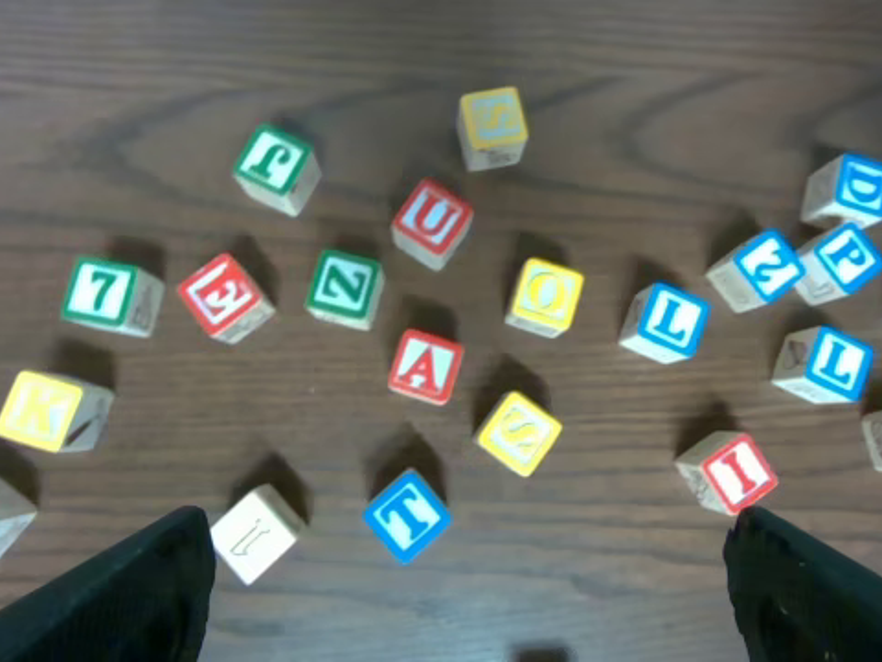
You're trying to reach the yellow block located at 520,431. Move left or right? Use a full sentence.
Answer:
In the photo, the yellow block located at 520,431 is found to the right of the gripper.
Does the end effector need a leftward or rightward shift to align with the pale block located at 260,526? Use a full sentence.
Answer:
The lateral correction needed for the pale block located at 260,526 is to the left.
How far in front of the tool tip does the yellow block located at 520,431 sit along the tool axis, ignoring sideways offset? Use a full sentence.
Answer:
To be level with the yellow block located at 520,431, the gripper must still advance 16 cm.
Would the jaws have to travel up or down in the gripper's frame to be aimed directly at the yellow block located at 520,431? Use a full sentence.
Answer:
To aim directly at the yellow block located at 520,431, the end effector must shift, in its own frame, down.
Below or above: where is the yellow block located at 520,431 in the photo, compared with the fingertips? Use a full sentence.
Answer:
In the photo, the yellow block located at 520,431 is above the fingertips.
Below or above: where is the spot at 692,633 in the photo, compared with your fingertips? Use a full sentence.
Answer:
The spot at 692,633 appears below the fingertips in the photo.
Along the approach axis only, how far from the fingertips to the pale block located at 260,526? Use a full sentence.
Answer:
The forward distance from the fingertips along the gripper's axis to the pale block located at 260,526 is 13 cm.
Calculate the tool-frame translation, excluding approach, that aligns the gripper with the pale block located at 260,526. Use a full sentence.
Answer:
To line the gripper up with the pale block located at 260,526 in its own frame, it should move 9 cm to the left and 12 cm down.
